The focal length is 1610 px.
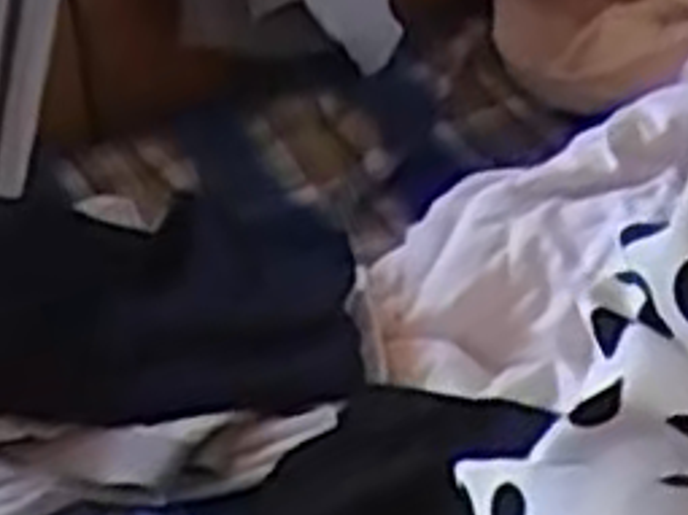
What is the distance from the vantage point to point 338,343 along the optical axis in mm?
775

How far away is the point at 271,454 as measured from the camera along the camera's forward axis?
29.40 inches

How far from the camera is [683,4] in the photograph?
3.597 ft

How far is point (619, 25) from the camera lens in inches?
42.83

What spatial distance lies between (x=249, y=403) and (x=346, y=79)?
0.341 m

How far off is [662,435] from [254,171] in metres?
0.696

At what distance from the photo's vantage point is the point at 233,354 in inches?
30.01

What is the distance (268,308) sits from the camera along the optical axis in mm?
775

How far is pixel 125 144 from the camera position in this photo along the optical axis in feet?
3.293

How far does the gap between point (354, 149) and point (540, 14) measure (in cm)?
17.3

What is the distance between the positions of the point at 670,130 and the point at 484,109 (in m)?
0.224

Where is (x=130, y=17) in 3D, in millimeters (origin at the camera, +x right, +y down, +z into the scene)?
(-138, -156, 1035)

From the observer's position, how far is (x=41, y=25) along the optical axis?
0.937 meters

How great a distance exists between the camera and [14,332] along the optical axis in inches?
29.66

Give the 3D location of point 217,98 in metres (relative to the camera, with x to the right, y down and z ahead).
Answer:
(-0.080, -0.101, 1.013)

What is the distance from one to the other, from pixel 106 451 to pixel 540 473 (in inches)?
16.37

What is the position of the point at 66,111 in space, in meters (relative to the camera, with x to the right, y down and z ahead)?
(-0.176, -0.092, 1.012)

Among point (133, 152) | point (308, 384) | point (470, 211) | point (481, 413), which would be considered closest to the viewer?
point (481, 413)

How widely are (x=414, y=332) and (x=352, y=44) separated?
0.270m

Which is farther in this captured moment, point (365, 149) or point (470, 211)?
point (365, 149)

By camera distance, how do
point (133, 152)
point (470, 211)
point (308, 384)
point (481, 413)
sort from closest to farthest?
point (481, 413) → point (308, 384) → point (470, 211) → point (133, 152)

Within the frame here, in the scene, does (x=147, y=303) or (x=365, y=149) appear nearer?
(x=147, y=303)

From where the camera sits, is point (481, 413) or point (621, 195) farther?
point (621, 195)
